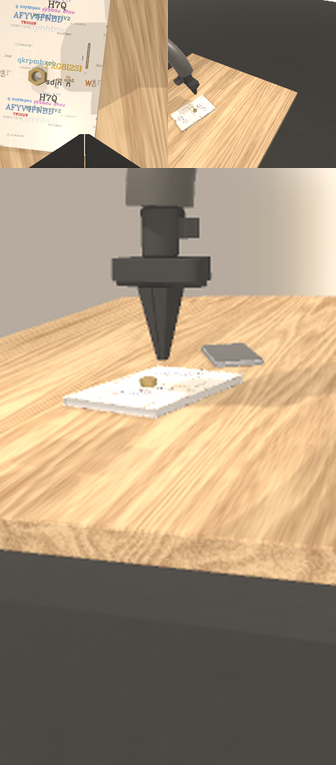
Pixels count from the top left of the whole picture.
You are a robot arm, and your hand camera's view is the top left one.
In this image, the depth of the spot at pixel (83, 106) is roughly 0.179 m.
The depth of the nut at (33, 74) is 0.173 m.
Measured from the camera, the book at (54, 46) is 0.179 m away.
The photo places the spot at pixel (150, 40) at a depth of 0.189 m.
The distance between the lens and the spot at pixel (104, 87) is 0.189 m.
